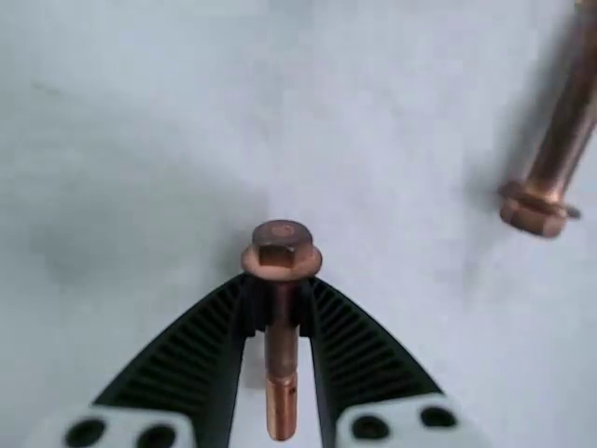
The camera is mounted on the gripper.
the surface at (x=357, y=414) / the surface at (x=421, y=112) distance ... 0.084 m
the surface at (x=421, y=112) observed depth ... 0.121 m
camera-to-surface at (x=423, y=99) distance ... 0.120 m
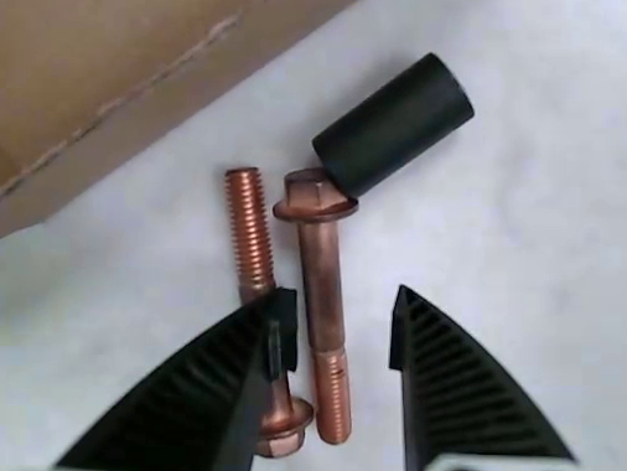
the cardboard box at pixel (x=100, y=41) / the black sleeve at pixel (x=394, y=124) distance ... 0.082 m
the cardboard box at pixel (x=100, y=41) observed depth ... 0.148 m
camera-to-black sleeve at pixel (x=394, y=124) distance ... 0.127 m
